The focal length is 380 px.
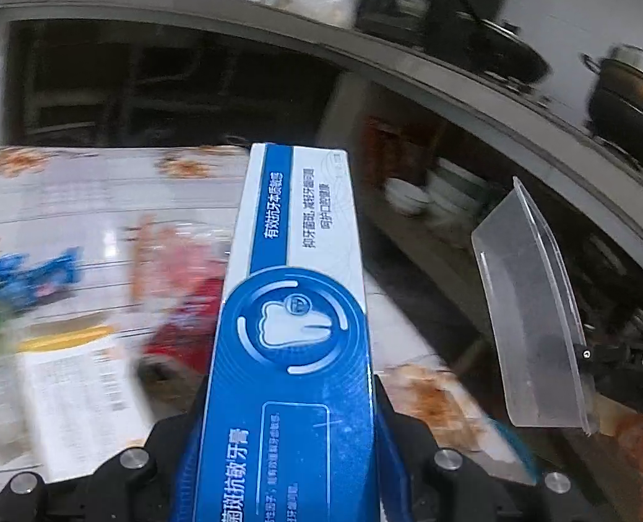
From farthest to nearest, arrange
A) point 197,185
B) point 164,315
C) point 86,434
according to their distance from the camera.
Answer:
point 197,185 > point 164,315 > point 86,434

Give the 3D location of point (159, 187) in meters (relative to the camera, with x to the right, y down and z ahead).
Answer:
(-0.213, -0.102, 0.470)

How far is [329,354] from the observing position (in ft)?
0.345

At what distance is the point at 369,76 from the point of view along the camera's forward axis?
0.930m

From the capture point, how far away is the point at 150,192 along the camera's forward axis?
45.2 cm

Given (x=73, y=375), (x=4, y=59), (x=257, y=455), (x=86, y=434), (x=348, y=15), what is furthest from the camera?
(x=348, y=15)

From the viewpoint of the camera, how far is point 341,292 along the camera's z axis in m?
0.120

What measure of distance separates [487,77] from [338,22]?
1.753ft

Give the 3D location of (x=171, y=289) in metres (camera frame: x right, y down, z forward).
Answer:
(-0.135, 0.024, 0.325)

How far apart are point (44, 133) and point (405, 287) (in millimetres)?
1422

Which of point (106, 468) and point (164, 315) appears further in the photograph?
point (164, 315)

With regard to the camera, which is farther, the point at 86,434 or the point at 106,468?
the point at 86,434

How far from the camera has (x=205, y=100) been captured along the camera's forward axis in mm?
1234

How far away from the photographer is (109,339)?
22.0cm

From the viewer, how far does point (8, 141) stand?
80.0cm

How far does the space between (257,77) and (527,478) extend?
1.403 metres

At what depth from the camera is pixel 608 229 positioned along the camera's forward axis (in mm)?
509

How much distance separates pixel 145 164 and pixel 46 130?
979 mm

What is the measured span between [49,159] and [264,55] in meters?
1.000

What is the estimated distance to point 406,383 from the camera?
0.330m

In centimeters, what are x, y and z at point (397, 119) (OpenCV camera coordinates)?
(23.1, -42.7, 107.6)

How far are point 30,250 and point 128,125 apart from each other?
1056 millimetres

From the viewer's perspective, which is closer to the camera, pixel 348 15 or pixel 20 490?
pixel 20 490
